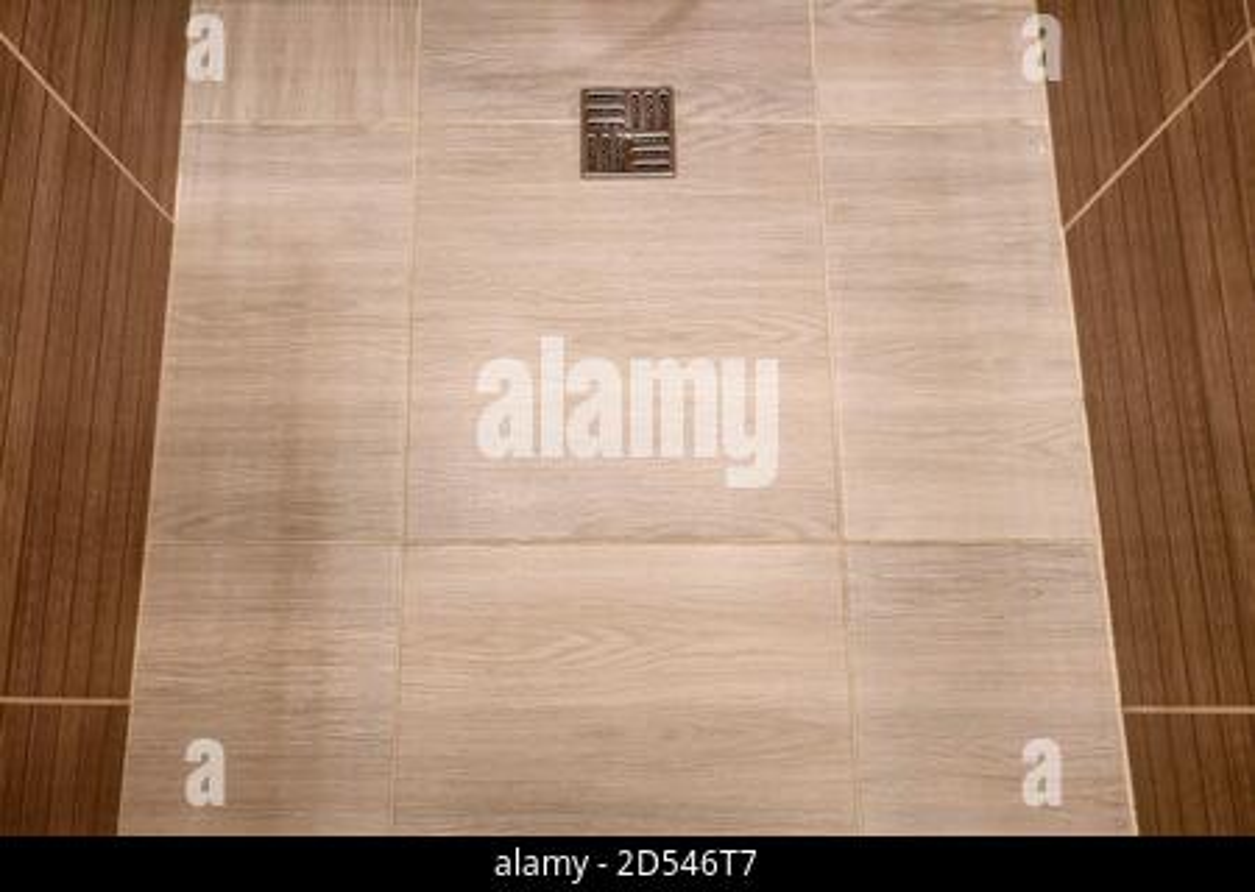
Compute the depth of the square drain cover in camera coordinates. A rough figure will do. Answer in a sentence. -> Seen from the camera, the square drain cover lies at a depth of 1.6m.
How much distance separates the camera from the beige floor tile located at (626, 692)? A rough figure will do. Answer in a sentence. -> The distance between the lens and the beige floor tile located at (626, 692) is 1.5m.
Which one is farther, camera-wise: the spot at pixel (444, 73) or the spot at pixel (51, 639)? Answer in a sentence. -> Comparing the spot at pixel (444, 73) with the spot at pixel (51, 639), the object at greater depth is the spot at pixel (444, 73).
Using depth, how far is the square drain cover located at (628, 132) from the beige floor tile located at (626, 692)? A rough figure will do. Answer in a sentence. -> As the crow flies, the square drain cover located at (628, 132) to the beige floor tile located at (626, 692) is 0.6m.
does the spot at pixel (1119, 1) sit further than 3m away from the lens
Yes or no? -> no
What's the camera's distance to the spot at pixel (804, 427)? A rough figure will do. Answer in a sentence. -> Seen from the camera, the spot at pixel (804, 427) lies at a depth of 1.6m.
